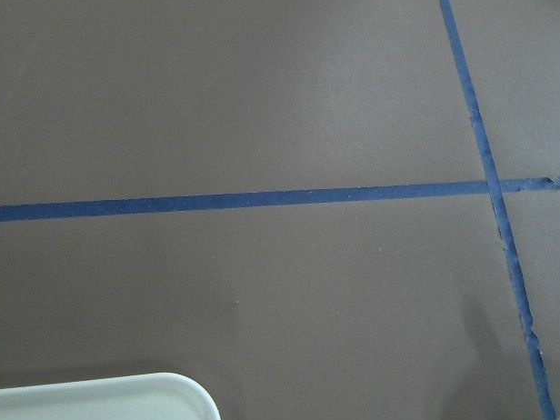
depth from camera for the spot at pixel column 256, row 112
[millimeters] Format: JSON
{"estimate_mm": 302}
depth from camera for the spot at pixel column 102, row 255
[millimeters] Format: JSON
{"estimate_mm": 260}
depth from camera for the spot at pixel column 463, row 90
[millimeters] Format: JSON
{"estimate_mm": 335}
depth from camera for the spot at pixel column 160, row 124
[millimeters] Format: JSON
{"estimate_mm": 289}
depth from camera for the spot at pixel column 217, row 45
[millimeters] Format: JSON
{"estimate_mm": 313}
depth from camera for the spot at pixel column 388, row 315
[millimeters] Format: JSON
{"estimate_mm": 277}
